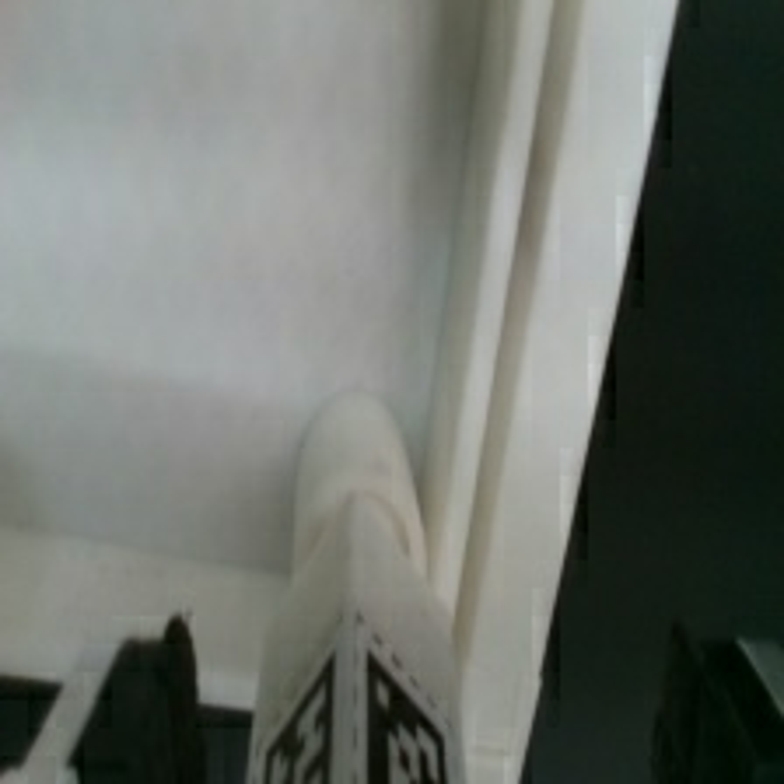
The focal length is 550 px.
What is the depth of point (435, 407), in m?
0.15
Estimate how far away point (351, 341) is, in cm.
15.1
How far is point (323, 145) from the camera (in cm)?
13.9
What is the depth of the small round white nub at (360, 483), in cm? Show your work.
Actual size: about 2.9 cm
Edges: (299, 483), (411, 483)
Apparent size = 411 - 299 = 112 px
Distance from the camera = focal length * actual size / apparent size = 550 * 2.9 / 112 = 14.2 cm
